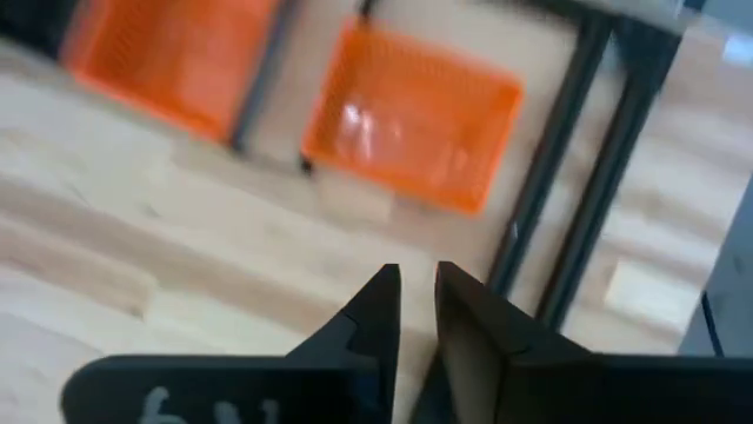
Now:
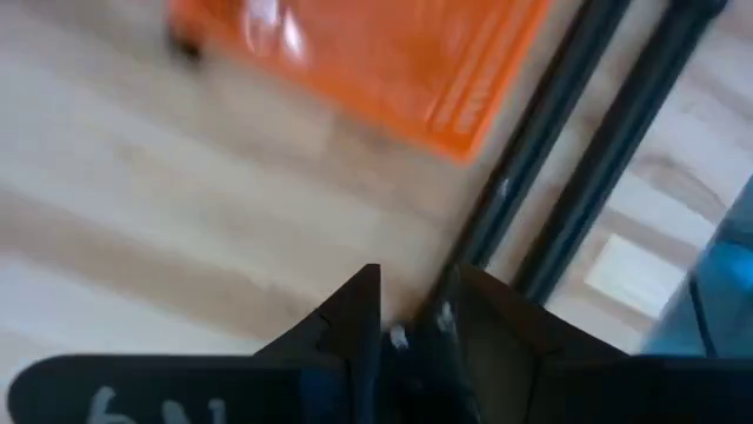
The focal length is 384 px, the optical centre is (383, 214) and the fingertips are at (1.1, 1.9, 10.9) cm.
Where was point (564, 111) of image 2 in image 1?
[552, 171]
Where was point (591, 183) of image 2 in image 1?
[584, 220]
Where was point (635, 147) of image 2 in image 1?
[618, 190]
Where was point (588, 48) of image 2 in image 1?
[563, 127]
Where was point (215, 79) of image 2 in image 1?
[323, 183]
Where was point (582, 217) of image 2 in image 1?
[583, 246]
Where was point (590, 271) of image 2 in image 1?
[606, 292]
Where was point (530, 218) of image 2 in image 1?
[543, 251]
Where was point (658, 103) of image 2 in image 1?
[626, 155]
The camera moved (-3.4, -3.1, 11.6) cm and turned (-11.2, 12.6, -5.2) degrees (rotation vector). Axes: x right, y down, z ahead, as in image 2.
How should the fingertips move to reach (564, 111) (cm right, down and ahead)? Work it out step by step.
Same point in image 1: (552, 171)
Lens distortion: small
Corrected for the turn = (552, 171) rotated by (11.2, -12.6, 5.2) degrees = (469, 110)
Parallax in x = 469 - 564 = -95 px
Pixels from centre = 469 - 383 = 86 px
Depth = (focal length × move right - pixels from centre × move ahead) / parallax = (384 × (-3.4) - 86 × 11.6) / (-95) = (-1305.6 - 997.6) / (-95) = -2303.2 / (-95) = 24.2 cm
Right of the camera = (x - centre x) × depth / focal length = (564 - 383) × 24.2 / 384 = 11.4 cm
Down from the camera = (y - centre y) × depth / focal length = (111 - 214) × 24.2 / 384 = -6.5 cm
Offset = (right, down, depth) - fingertips = (11.4, -6.5, 24.2) - (1.1, 1.9, 10.9) = (10.3, -8.4, 13.3) cm
Between the fingers? no
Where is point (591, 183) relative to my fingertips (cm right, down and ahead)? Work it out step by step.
Same point in image 1: (584, 220)
Lens distortion: small
Corrected for the turn = (584, 220) rotated by (11.2, -12.6, 5.2) degrees = (490, 160)
Parallax in x = 490 - 591 = -101 px
Pixels from centre = 490 - 383 = 107 px
Depth = (focal length × move right - pixels from centre × move ahead) / parallax = (384 × (-3.4) - 107 × 11.6) / (-101) = (-1305.6 - 1241.2) / (-101) = -2546.8 / (-101) = 25.2 cm
Right of the camera ≈ 13.8 cm
Down from the camera ≈ -2.1 cm
Offset = (right, down, depth) - fingertips = (13.8, -2.1, 25.2) - (1.1, 1.9, 10.9) = (12.7, -4.0, 14.3) cm
Between the fingers? no
